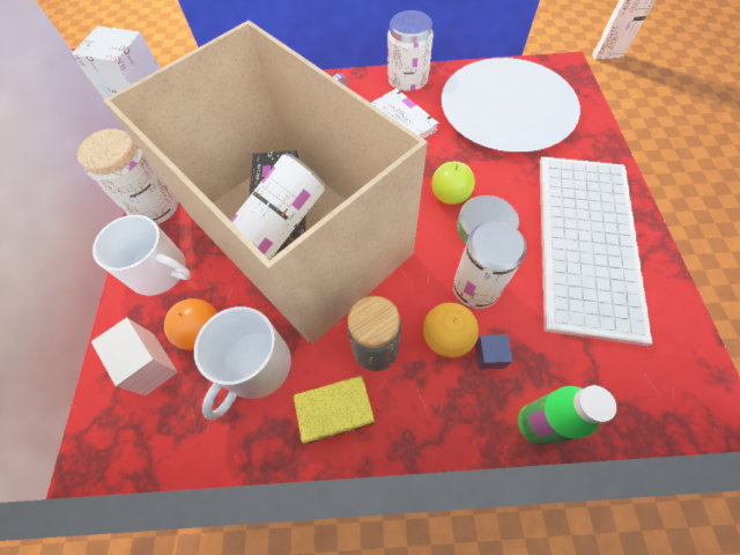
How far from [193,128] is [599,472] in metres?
0.573

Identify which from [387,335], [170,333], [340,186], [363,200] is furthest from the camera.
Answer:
[340,186]

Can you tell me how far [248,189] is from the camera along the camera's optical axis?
650mm

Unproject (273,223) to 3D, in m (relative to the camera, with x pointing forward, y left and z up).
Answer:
(0.468, 0.115, 0.064)

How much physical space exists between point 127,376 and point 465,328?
39.7cm

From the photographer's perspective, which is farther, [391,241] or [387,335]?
[391,241]

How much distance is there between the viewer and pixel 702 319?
0.527m

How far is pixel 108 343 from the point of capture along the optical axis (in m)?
0.473

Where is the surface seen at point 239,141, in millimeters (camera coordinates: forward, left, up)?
(599, 198, 207)

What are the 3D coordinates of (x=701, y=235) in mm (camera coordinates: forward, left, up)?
(1324, -1114, 142)

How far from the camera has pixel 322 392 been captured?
1.564 ft

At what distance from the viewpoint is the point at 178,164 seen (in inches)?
21.62

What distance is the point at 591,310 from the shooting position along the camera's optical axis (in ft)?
1.706

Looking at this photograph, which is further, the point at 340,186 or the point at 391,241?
the point at 340,186

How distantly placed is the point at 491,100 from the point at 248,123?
439 mm

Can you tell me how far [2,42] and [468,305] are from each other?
2.593ft

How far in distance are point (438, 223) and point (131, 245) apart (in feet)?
1.510

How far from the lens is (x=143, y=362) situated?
46.1 centimetres

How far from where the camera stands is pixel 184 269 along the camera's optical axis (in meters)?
0.529

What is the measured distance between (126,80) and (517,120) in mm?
623

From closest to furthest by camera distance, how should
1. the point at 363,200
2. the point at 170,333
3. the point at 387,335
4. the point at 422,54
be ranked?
the point at 363,200 → the point at 387,335 → the point at 170,333 → the point at 422,54

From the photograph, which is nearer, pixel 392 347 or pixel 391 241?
pixel 392 347

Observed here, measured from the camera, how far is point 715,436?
462 mm
